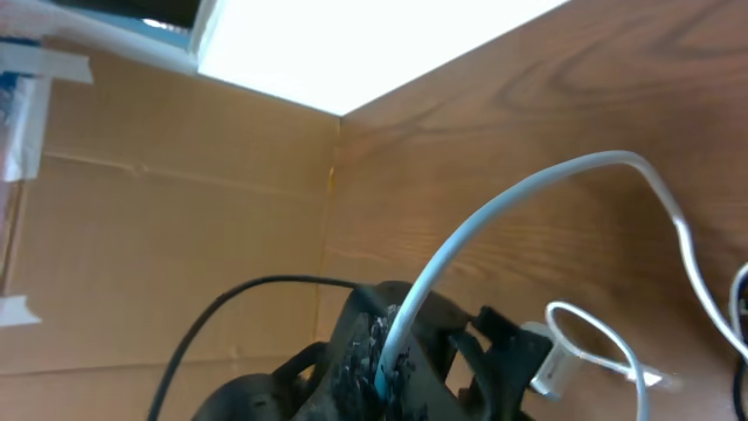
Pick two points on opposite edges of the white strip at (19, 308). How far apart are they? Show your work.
Real size: about 4.7 cm
Edge pixels: (18, 297), (21, 324)
Size in the image = sqrt((21 - 18)^2 + (324 - 297)^2) = 27 px
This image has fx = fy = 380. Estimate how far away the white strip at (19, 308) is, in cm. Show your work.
Depth = focal length * real size / size in the image = 380 * 4.7 / 27 = 66.1 cm
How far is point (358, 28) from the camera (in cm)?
58.2
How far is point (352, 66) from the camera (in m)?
0.711
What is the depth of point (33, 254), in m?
0.647
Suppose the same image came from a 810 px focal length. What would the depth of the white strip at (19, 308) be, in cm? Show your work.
Depth = focal length * real size / size in the image = 810 * 4.7 / 27 = 141.0 cm
